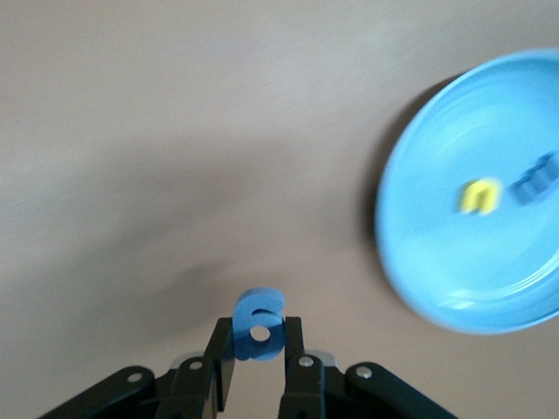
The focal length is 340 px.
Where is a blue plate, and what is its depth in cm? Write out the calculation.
Pixel: (466, 218)
Opposite edges: (467, 72), (467, 332)
Apparent size = 332 − 72 = 260 px
Real size ≈ 18.3 cm
Depth = focal length × real size / apparent size = 340 × 18.3 / 260 = 23.9 cm
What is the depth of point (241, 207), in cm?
23.6
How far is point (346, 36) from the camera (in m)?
0.218
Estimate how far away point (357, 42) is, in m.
0.219
